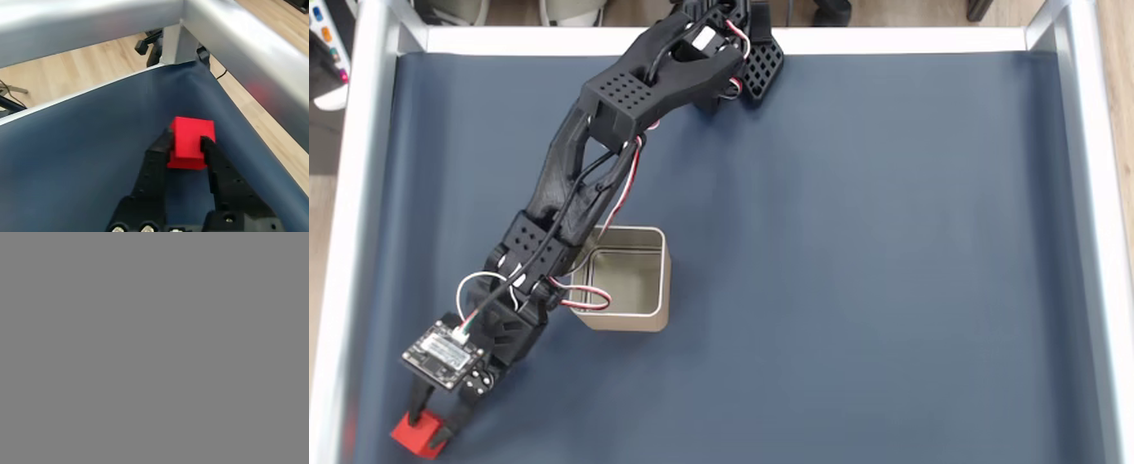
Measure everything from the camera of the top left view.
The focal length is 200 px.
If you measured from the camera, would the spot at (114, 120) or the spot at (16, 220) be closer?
The spot at (16, 220) is the nearer one.
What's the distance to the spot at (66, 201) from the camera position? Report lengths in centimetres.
The spot at (66, 201) sits about 14.5 centimeters away.
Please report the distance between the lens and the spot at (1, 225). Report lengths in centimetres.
About 13.7 centimeters.
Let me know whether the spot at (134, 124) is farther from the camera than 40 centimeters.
No
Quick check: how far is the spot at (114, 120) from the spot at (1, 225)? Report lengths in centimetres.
I'd say 8.8 centimeters.
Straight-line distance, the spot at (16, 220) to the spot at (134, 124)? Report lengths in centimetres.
Straight line: 9.1 centimeters.
